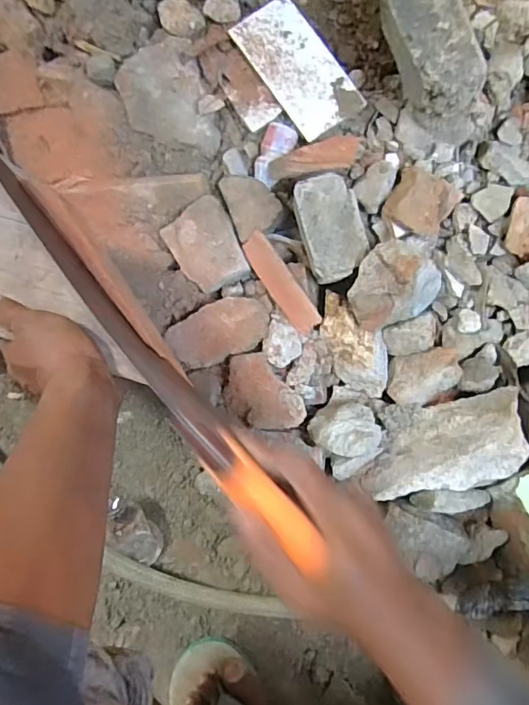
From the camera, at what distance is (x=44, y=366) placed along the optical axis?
395 millimetres

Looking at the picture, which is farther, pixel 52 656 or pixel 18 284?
pixel 18 284

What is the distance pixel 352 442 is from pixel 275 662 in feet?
0.948

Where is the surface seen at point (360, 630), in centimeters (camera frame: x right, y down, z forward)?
(6.1, 17.5, 33.0)

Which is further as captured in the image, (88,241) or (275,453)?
(88,241)

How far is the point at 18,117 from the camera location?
690 millimetres

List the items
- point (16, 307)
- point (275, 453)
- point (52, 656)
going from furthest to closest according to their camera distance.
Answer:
point (16, 307)
point (275, 453)
point (52, 656)

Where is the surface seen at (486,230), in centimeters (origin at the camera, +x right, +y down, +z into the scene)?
(26.4, -14.5, 61.2)

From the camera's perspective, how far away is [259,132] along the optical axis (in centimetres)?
63.9

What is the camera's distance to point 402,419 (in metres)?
0.619

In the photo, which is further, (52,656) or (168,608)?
(168,608)

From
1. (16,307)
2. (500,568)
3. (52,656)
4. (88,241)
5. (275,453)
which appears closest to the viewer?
(52,656)

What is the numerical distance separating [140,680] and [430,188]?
554 mm

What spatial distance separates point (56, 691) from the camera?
24.8cm

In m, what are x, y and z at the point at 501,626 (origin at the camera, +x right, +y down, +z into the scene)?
(0.274, 0.317, 0.602)

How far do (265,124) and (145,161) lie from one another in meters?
0.155

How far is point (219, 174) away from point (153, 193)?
0.277ft

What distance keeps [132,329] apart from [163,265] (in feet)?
0.668

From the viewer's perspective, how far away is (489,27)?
611mm

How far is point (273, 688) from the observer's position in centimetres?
61.9

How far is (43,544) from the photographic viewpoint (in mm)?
287

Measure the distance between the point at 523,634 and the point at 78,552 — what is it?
1.790ft

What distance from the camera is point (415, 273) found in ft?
1.853
